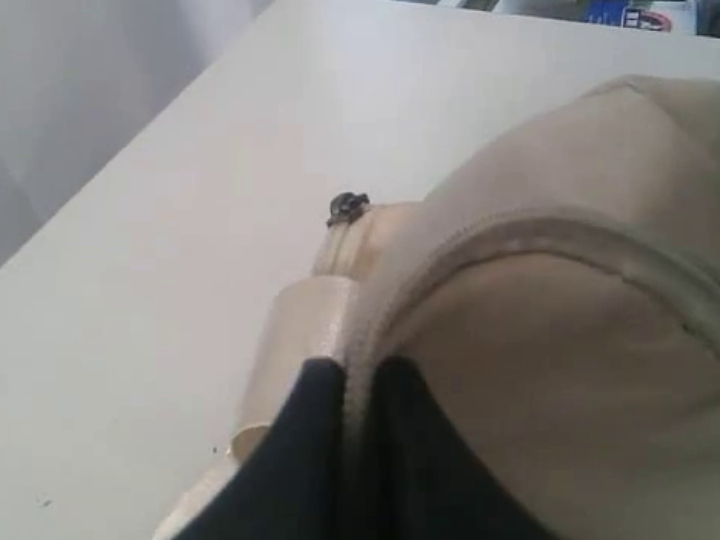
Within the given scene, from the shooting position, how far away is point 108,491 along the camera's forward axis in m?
0.376

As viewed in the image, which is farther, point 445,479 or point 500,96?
point 500,96

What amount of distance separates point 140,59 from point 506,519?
68.5cm

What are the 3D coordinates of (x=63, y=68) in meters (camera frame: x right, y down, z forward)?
(-0.245, -0.166, 0.615)

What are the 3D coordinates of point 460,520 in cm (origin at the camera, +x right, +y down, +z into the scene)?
(1.0, 2.4, 7.6)

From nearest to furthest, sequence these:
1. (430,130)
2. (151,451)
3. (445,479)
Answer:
1. (445,479)
2. (151,451)
3. (430,130)

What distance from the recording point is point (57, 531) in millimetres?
365

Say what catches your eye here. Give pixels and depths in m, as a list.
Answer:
- table [137,276]: 0.481 m

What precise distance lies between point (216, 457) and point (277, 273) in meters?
0.123

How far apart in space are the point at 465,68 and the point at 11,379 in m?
0.385

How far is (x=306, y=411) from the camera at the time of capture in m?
0.098

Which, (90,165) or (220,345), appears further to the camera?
(90,165)

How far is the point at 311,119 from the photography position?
1.876ft

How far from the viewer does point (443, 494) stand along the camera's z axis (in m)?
0.081

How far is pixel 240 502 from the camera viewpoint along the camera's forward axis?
0.259 ft

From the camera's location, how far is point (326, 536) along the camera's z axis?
0.076m

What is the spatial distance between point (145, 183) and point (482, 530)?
20.16 inches

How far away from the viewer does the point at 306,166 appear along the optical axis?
0.530 metres
